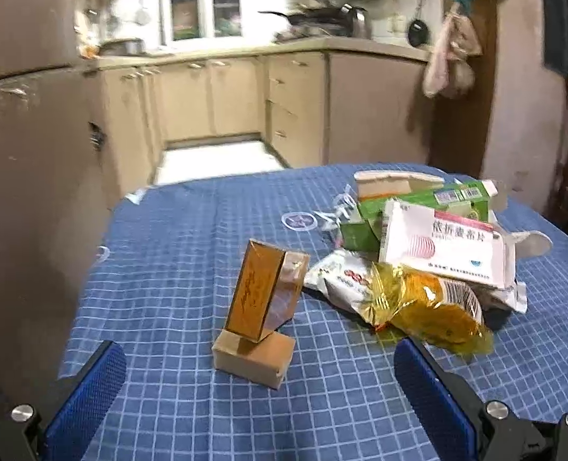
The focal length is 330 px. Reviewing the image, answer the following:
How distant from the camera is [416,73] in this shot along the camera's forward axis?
3.796 ft

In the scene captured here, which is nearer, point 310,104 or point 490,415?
point 490,415

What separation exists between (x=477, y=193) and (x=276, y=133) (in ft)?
6.355

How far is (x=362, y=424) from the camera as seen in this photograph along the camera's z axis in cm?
17.9

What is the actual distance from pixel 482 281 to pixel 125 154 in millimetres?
1345

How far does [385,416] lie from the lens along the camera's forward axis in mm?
184

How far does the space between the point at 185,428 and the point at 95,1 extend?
3.031 metres

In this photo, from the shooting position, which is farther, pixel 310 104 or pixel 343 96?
pixel 310 104

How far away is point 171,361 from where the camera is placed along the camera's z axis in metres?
0.220

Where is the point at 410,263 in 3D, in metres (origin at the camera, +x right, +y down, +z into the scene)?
(0.103, 0.025, 0.246)

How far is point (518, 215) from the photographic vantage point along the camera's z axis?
0.547 m

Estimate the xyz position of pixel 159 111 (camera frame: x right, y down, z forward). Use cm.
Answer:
(-91.3, -91.1, 219.2)

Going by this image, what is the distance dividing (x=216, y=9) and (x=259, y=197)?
9.476ft

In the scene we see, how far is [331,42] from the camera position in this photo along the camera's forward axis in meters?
1.039

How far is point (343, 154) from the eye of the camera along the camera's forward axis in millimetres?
1292

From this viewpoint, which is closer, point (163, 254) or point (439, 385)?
point (439, 385)

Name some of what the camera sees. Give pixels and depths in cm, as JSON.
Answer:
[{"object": "white packet", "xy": [338, 277], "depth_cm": 27.6}, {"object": "small tan box", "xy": [252, 358], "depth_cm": 19.4}]

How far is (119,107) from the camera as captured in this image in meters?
1.116
